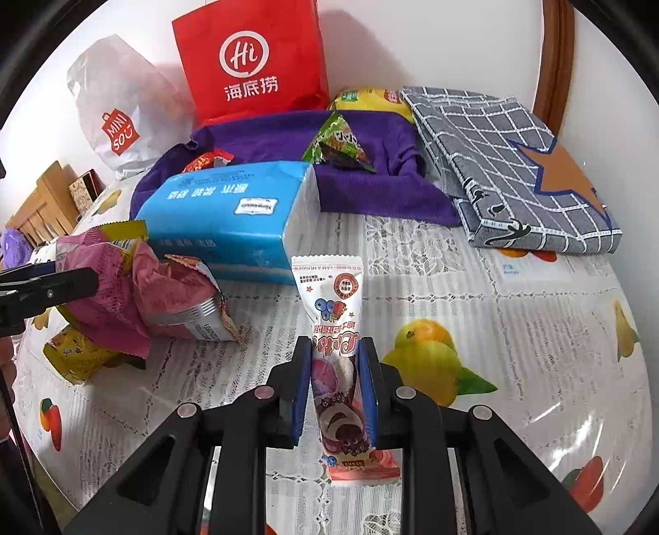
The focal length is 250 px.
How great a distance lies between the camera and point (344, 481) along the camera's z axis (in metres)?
0.09

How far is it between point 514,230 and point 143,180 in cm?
42.4

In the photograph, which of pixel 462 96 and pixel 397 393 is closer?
pixel 397 393

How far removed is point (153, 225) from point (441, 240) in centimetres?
23.4

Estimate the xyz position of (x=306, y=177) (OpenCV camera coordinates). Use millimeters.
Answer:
(-20, -73, 171)

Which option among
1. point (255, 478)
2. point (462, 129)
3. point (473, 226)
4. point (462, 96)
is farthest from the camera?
point (462, 96)

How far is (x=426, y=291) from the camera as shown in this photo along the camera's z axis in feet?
0.57

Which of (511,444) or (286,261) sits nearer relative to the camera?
(511,444)

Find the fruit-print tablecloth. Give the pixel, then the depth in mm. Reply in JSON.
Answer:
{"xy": [515, 329], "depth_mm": 148}

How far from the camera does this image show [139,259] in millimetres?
131

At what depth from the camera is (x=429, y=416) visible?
65 millimetres

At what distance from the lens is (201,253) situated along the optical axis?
0.16 meters

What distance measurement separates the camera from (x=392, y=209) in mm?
213

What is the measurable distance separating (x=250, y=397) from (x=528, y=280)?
0.721ft

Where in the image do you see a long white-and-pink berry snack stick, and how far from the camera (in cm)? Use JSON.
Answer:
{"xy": [330, 296], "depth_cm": 11.9}

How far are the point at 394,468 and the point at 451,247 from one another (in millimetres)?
170

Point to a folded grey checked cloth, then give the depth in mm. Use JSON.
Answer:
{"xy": [507, 165], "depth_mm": 238}

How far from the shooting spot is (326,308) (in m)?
0.12

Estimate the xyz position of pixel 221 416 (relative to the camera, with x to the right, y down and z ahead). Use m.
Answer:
(-0.037, 0.044, 0.068)

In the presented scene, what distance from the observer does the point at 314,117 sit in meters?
0.33
